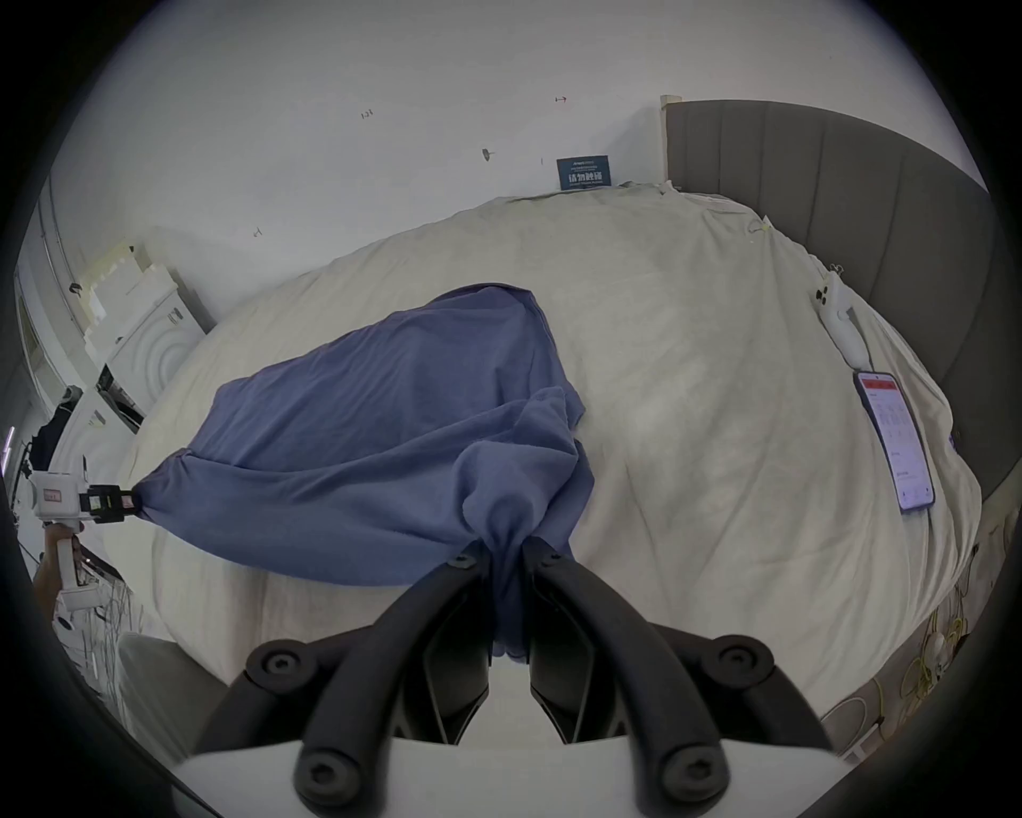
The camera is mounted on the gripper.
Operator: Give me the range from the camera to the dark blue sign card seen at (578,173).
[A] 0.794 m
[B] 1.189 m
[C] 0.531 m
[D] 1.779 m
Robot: A
